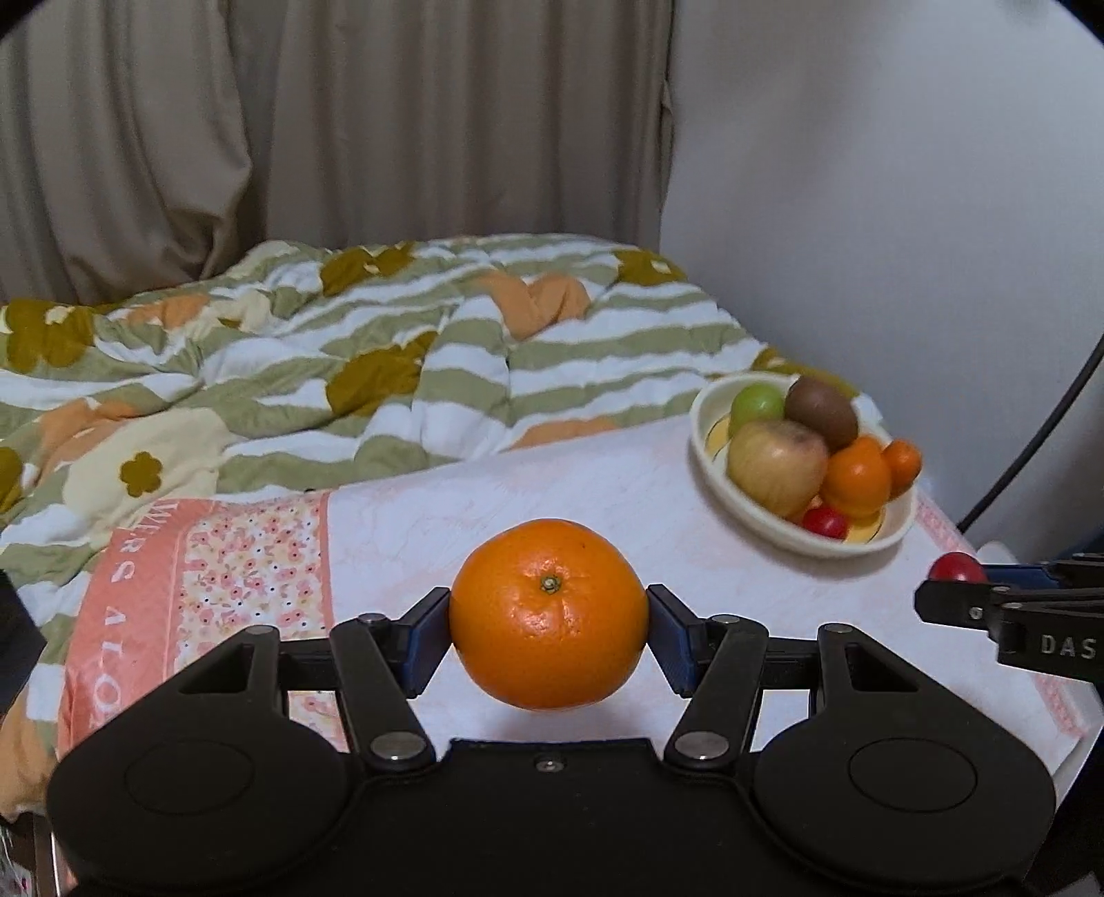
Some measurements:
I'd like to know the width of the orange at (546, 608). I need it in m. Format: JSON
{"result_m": 0.054}
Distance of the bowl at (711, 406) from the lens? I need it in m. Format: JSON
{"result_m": 0.396}
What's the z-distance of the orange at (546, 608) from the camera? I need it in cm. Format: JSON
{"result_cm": 12.5}
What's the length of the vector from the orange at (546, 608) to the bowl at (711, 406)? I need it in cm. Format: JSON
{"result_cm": 31.4}
